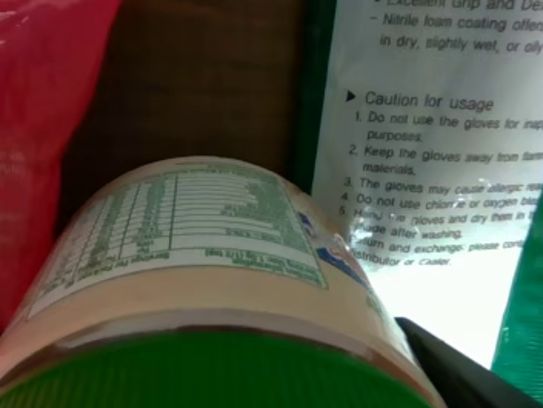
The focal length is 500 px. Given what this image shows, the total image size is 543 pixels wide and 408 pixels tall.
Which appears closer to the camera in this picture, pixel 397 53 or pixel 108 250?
pixel 108 250

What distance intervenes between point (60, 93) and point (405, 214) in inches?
2.83

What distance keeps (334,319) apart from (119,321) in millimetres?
27

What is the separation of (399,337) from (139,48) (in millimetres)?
69

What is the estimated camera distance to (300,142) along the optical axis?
4.09 inches

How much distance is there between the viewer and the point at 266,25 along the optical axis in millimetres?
98

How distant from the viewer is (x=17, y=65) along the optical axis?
0.069 metres

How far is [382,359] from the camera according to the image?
65mm

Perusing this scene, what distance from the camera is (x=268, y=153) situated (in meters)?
0.107

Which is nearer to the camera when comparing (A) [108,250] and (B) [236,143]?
(A) [108,250]

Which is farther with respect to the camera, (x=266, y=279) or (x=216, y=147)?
(x=216, y=147)

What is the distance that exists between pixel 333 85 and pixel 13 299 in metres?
0.070

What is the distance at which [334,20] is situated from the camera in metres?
0.094

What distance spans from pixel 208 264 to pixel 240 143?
0.139 ft

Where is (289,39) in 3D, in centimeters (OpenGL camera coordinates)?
(0.3, 3.3, -9.9)

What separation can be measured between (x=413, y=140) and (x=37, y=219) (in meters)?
0.072

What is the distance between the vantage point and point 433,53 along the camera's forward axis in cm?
9.7

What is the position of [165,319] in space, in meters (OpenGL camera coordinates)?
(-0.013, -0.014, -0.059)

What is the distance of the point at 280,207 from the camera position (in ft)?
0.297

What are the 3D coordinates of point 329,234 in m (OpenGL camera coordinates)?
(0.010, -0.006, -0.094)

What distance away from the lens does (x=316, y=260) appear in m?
0.079
